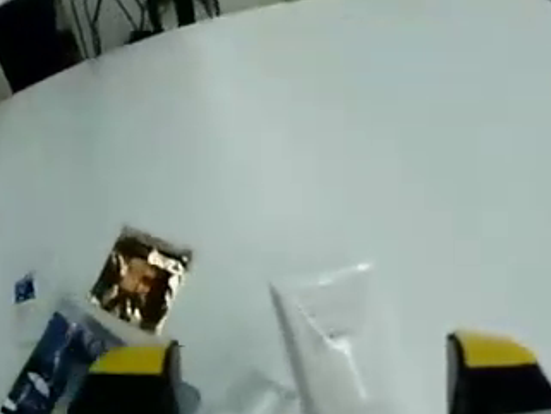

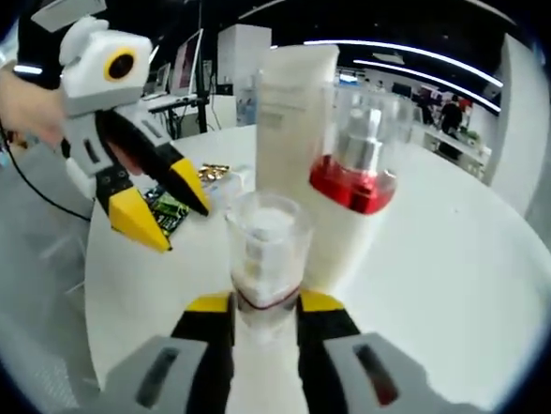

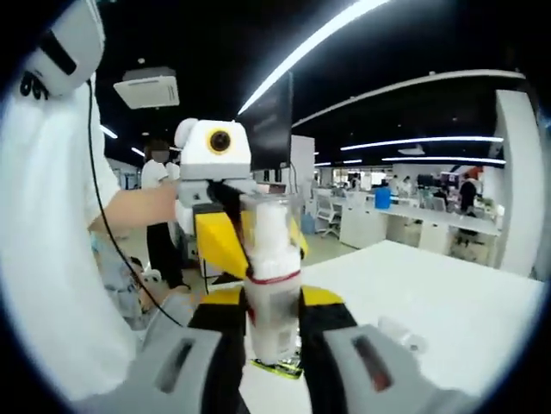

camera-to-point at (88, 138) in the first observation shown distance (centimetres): 31.3
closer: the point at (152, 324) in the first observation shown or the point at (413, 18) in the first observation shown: point at (152, 324) in the first observation shown
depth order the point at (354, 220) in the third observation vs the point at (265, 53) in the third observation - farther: point at (354, 220) in the third observation
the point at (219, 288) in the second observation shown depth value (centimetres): 16.7
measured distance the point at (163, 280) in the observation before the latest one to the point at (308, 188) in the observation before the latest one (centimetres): 16.7
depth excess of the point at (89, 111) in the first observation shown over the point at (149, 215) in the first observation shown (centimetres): 7.4
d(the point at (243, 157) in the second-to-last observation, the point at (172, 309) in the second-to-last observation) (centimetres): 34.5
